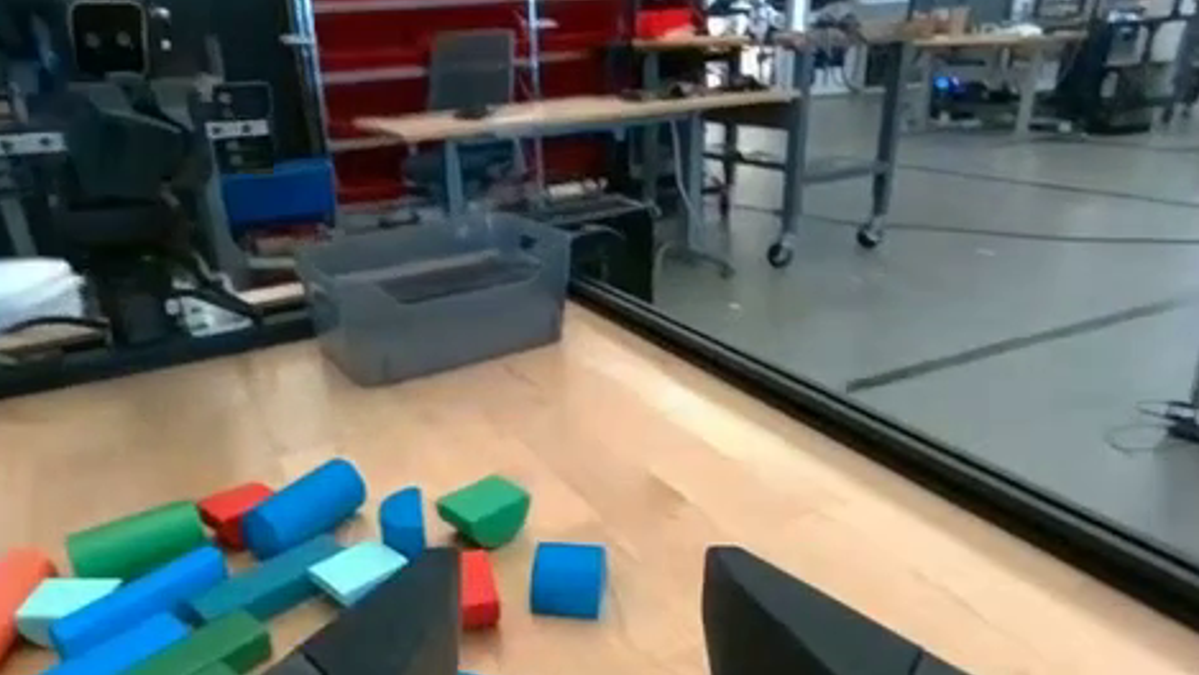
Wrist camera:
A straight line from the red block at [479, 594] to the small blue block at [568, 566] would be 4.3 centimeters long.
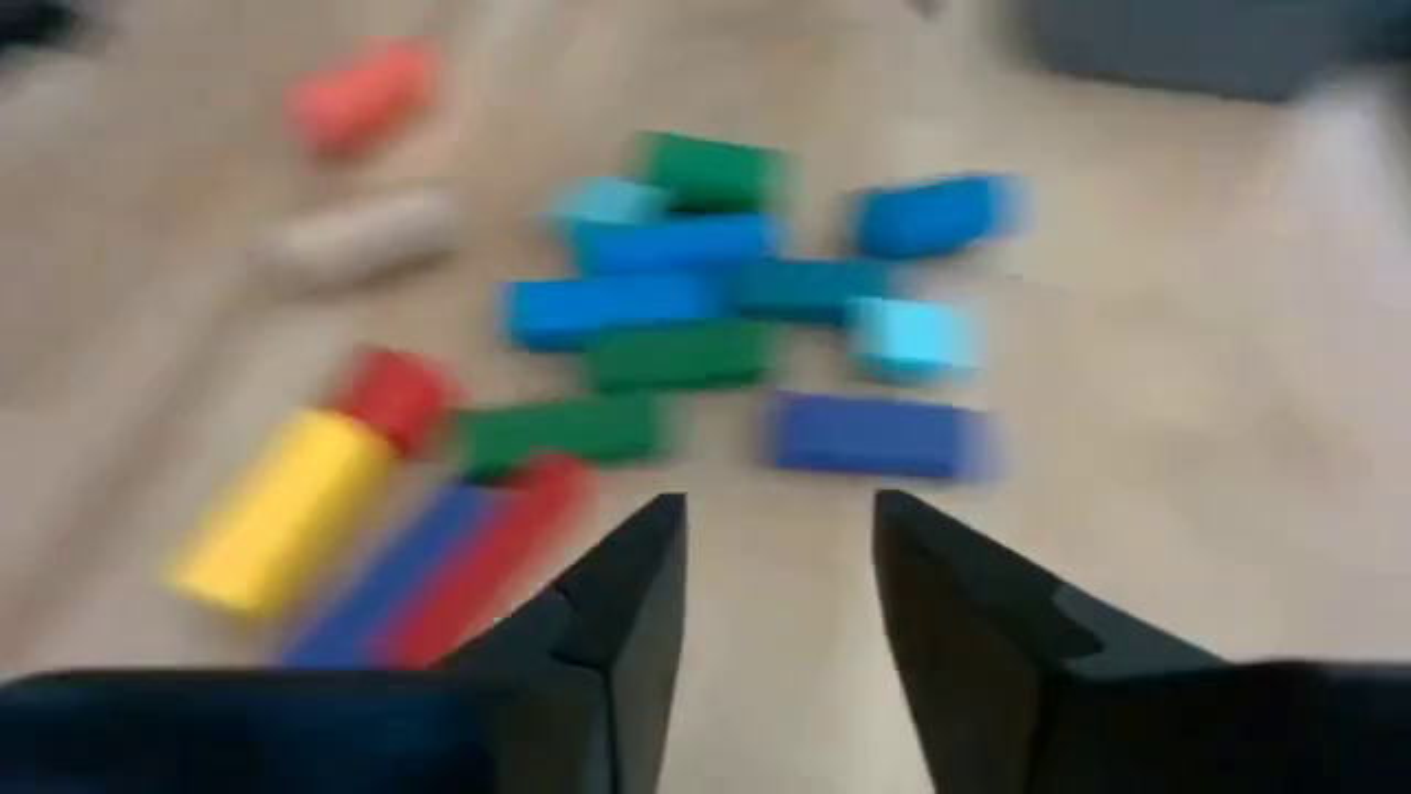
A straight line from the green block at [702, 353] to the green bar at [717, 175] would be 8.6 centimeters long.
